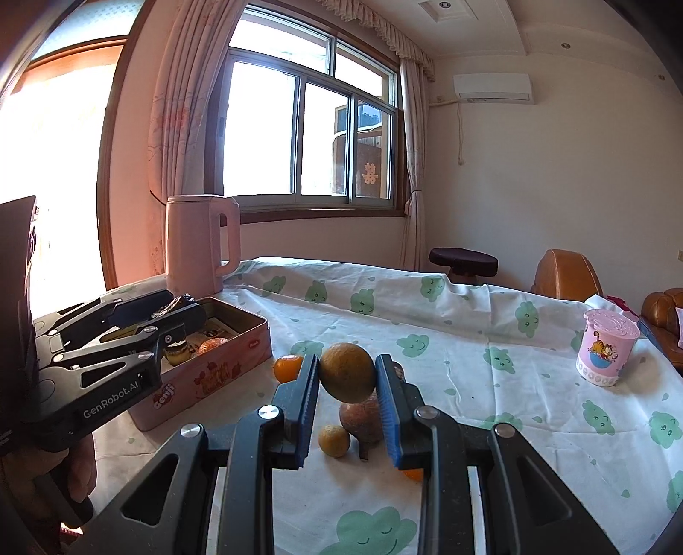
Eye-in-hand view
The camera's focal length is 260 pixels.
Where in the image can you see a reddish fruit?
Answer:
(x=363, y=421)
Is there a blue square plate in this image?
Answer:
no
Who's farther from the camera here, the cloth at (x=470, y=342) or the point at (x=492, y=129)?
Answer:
the point at (x=492, y=129)
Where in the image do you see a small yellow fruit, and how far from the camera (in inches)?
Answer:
(x=334, y=441), 7.0 inches
